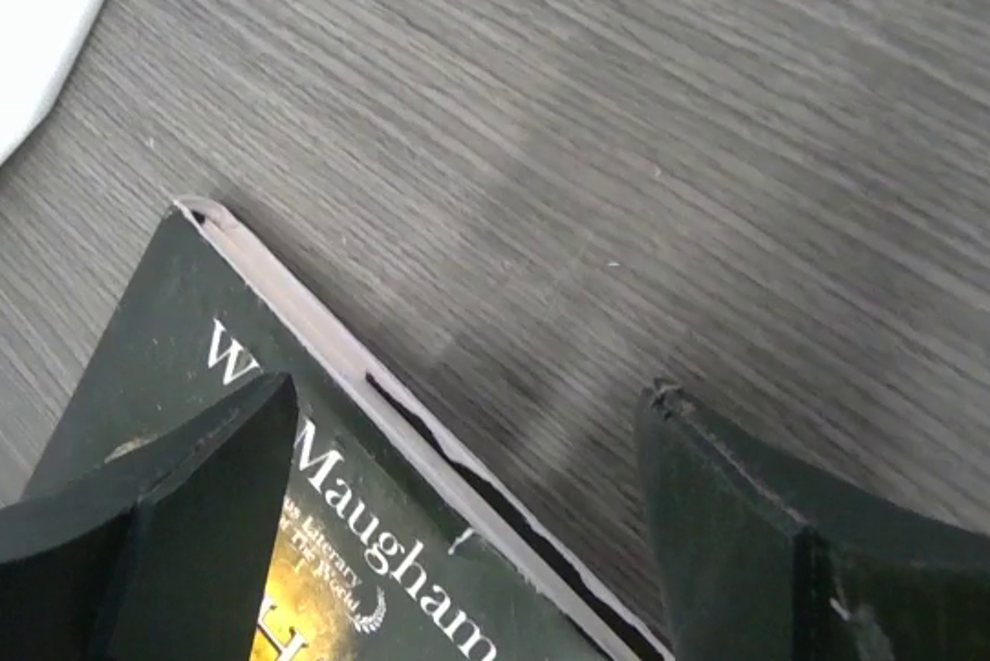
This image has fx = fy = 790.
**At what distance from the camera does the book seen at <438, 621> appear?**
16.0 centimeters

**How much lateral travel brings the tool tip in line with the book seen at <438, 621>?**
left: 0.5 centimeters

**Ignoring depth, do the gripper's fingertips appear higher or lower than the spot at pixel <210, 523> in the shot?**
higher

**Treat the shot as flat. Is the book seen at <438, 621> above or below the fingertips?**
below

